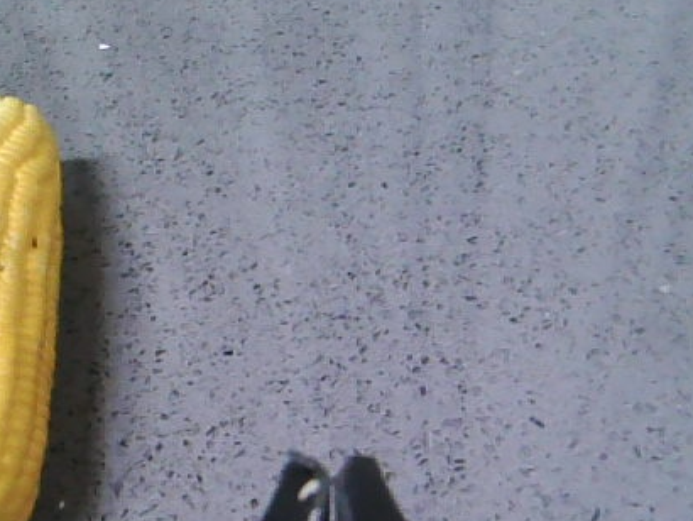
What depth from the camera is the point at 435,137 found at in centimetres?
30.7

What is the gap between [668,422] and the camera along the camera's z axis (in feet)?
0.72

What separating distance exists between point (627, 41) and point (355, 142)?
0.404 ft

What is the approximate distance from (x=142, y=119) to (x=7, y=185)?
96 millimetres

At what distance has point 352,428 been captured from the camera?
222 mm

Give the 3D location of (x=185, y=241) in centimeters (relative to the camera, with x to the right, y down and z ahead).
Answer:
(-5.4, -0.7, 27.8)

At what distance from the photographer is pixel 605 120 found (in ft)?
1.01

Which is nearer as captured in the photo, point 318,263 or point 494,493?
point 494,493

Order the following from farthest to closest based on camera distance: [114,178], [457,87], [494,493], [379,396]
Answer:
[457,87] > [114,178] > [379,396] > [494,493]

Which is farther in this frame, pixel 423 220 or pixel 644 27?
pixel 644 27

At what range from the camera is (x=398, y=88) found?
0.33 meters

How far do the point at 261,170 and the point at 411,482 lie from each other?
0.449ft

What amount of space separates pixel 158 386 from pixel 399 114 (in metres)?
0.14

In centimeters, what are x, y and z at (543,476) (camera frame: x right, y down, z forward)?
(5.0, 5.5, 20.9)

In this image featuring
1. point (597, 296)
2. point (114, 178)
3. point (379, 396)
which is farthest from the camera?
point (114, 178)

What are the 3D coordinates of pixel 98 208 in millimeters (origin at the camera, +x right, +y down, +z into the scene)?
(-88, -18, 292)

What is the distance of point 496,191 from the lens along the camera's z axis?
285mm

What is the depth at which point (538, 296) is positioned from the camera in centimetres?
25.1

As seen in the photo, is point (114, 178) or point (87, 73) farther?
point (87, 73)

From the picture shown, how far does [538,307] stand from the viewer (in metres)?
0.25

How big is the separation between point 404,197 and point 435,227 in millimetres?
18

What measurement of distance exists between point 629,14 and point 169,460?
26.6cm

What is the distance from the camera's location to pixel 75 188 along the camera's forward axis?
0.30 meters
